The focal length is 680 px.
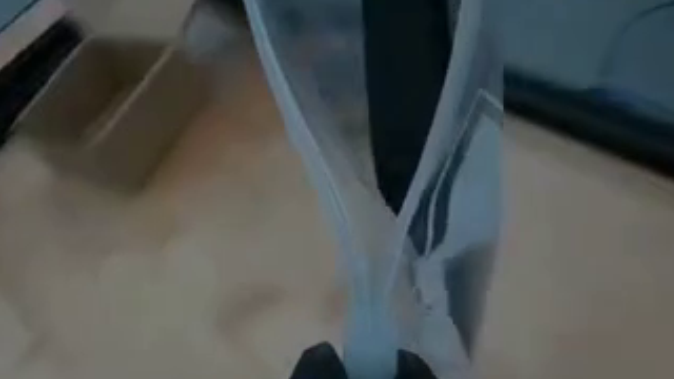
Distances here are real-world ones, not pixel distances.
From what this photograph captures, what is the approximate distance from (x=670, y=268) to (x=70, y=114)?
1.448 ft

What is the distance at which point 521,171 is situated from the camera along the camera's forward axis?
0.39 meters

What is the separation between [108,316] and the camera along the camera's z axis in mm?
427

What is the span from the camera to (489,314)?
1.119ft

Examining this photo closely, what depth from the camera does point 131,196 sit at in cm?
49.4

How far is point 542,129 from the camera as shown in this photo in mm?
409

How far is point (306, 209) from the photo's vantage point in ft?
1.41

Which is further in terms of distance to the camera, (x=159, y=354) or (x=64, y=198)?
(x=64, y=198)

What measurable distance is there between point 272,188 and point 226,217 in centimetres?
3.6

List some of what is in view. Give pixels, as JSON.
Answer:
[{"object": "clear bag", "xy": [369, 333]}]

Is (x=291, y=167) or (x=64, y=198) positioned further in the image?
(x=64, y=198)

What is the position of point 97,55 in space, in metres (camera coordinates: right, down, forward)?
(-0.195, -0.108, 0.559)

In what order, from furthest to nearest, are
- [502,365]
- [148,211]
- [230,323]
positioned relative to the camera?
[148,211] > [230,323] > [502,365]

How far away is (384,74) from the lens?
5.24 inches

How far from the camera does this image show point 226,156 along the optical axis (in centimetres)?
48.7

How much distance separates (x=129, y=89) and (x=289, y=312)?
0.28 meters

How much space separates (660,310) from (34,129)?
0.45 metres

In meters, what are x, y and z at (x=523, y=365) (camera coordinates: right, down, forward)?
(0.087, 0.083, 0.321)
